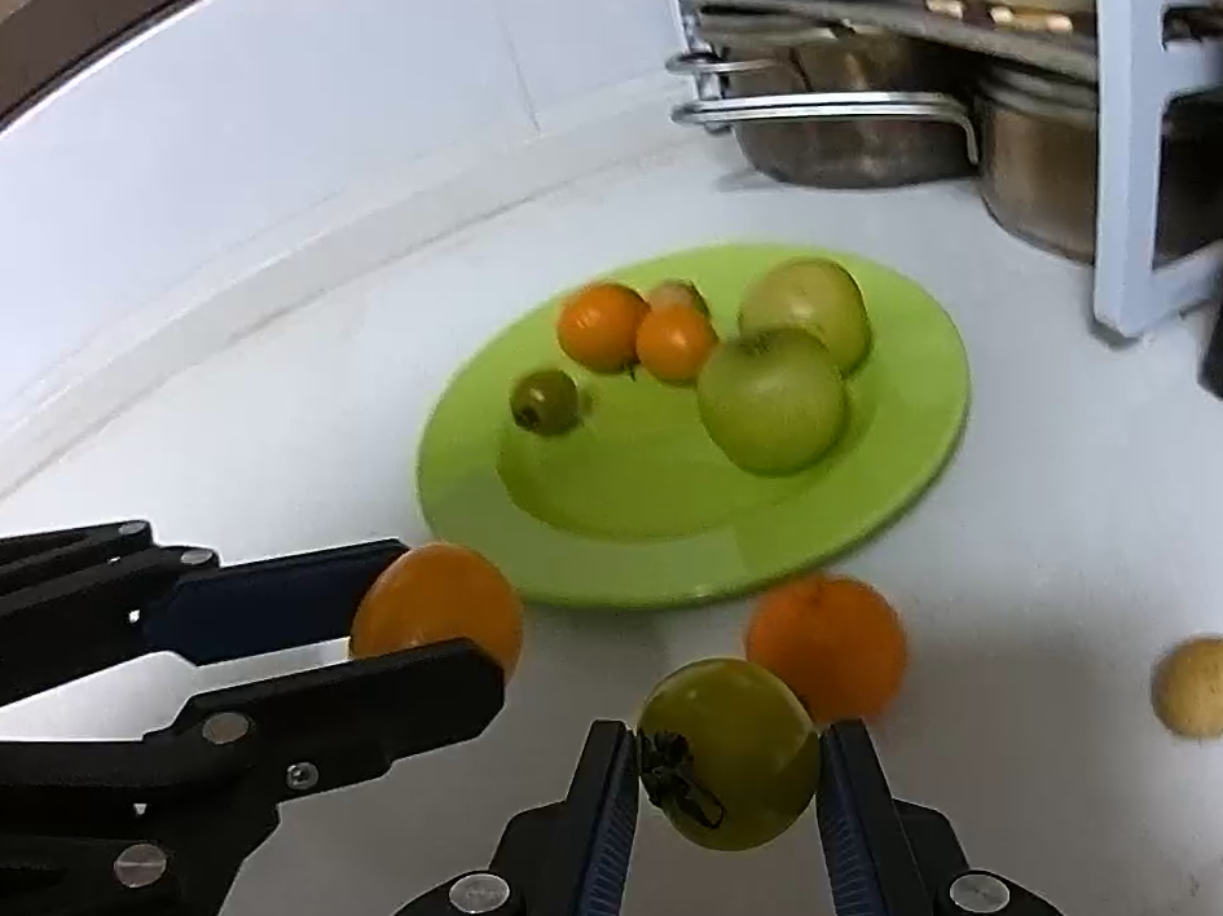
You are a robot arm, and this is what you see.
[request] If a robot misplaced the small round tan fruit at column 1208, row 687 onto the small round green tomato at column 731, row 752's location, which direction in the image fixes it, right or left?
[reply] right
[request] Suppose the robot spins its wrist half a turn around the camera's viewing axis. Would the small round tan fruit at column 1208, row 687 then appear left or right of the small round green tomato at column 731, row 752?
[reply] left
